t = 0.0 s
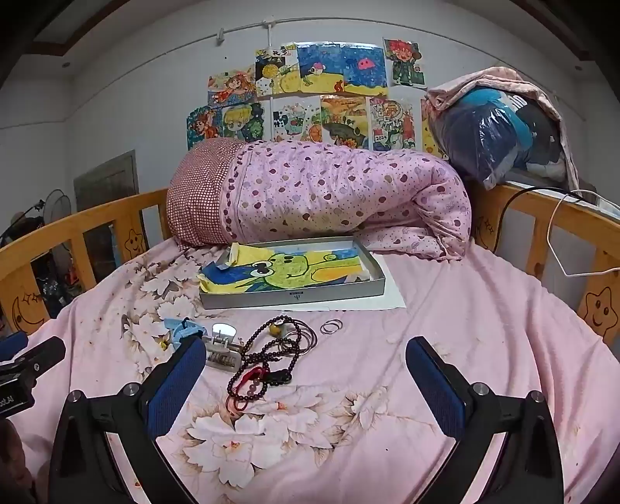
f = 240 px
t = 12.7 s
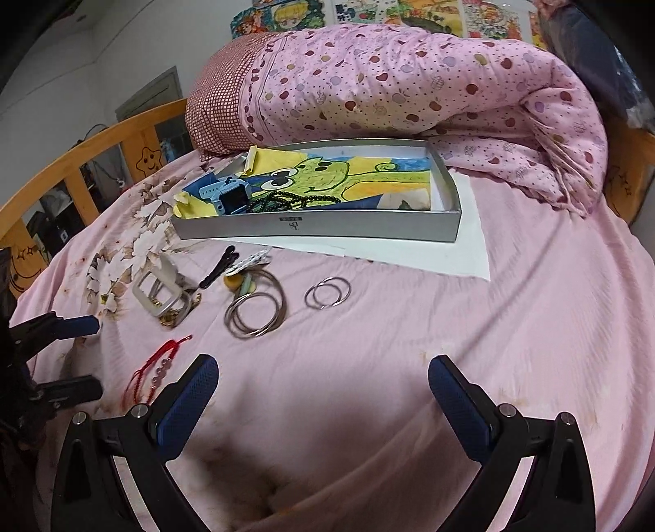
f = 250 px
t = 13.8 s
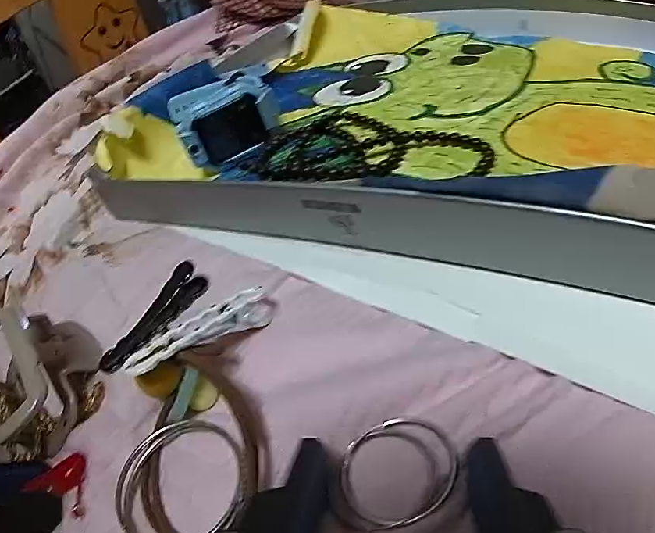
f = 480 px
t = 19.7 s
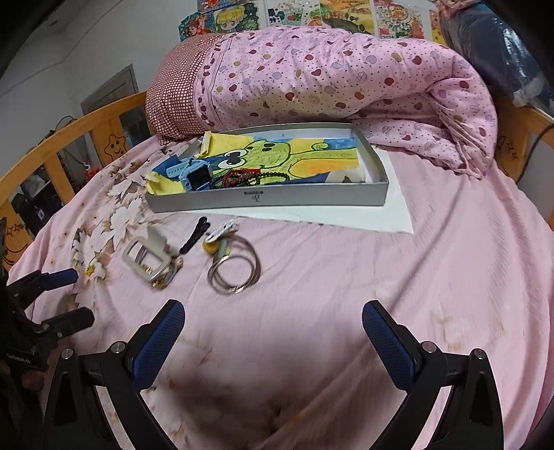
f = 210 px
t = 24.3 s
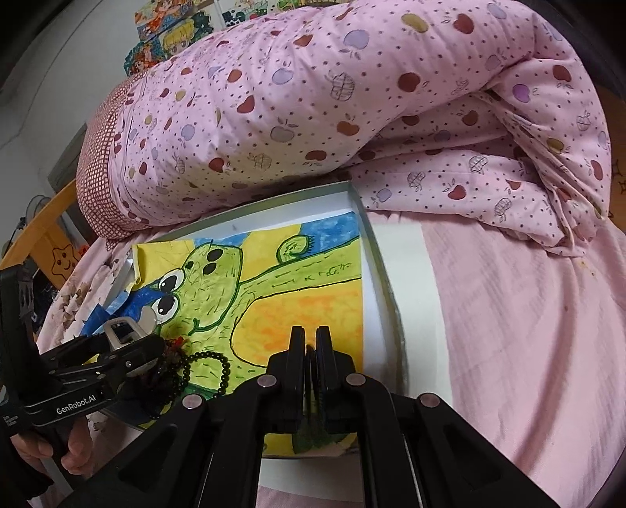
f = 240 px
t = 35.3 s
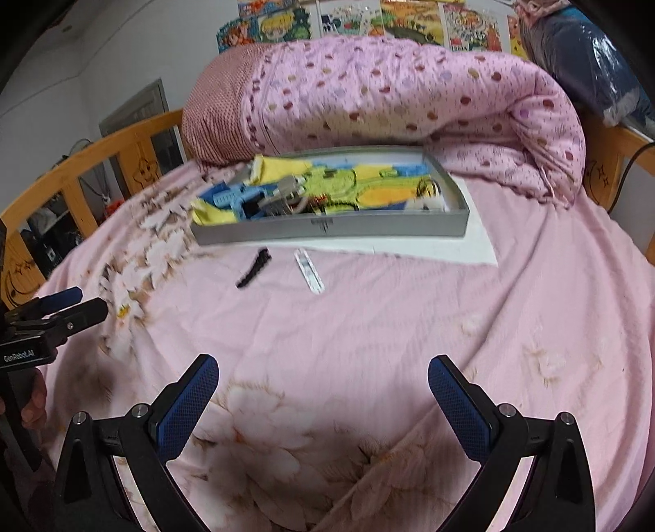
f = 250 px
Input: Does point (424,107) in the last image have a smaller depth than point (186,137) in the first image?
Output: yes
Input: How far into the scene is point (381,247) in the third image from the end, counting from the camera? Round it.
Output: 8 inches
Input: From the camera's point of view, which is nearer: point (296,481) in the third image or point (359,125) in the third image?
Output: point (296,481) in the third image
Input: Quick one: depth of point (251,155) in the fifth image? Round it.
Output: 8 inches
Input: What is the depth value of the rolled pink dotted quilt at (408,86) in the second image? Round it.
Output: 10 inches
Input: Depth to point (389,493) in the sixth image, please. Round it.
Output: 4 inches
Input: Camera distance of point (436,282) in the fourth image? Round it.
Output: 6 inches
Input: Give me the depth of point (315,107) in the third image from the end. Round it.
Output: 14 inches
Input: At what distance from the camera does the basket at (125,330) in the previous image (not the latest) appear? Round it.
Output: 7 inches
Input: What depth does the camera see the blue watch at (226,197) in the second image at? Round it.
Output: 12 inches
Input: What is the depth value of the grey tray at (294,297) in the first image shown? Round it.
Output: 16 inches
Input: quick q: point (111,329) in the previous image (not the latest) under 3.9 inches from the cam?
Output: no
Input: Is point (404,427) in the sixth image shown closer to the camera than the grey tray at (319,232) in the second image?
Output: yes
